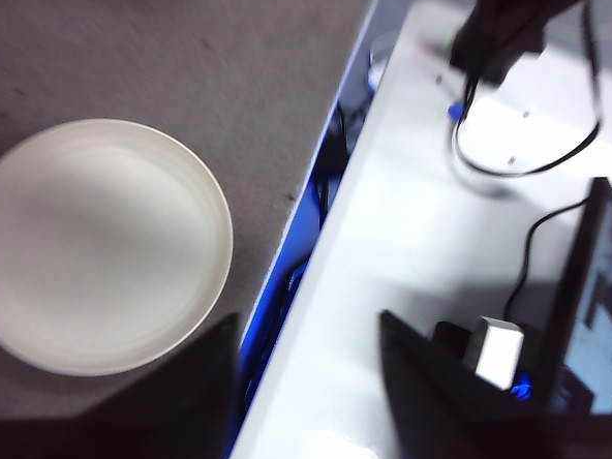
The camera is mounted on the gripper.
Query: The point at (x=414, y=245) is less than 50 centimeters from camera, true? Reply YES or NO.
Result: YES
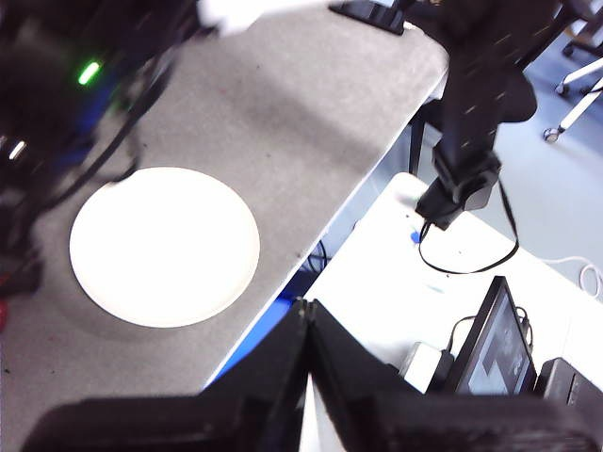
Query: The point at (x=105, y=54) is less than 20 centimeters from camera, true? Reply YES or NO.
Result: NO
